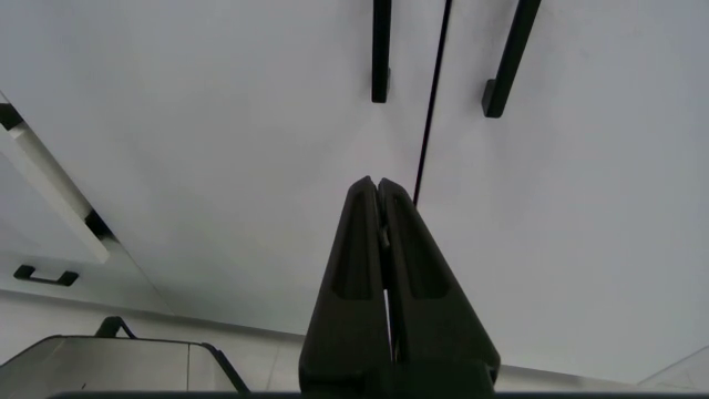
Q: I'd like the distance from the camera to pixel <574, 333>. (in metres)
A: The camera is 0.441 m from pixel <574, 333>.
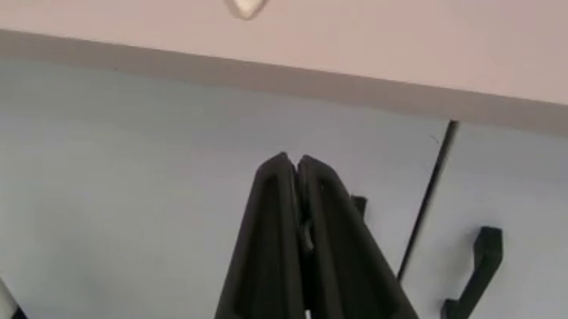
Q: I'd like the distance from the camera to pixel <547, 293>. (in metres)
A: The camera is 0.314 m from pixel <547, 293>.
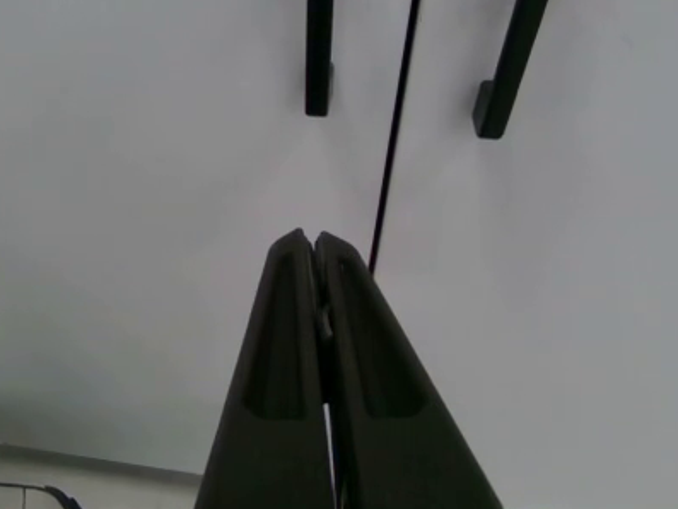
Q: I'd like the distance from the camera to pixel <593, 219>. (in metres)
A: The camera is 0.282 m from pixel <593, 219>.
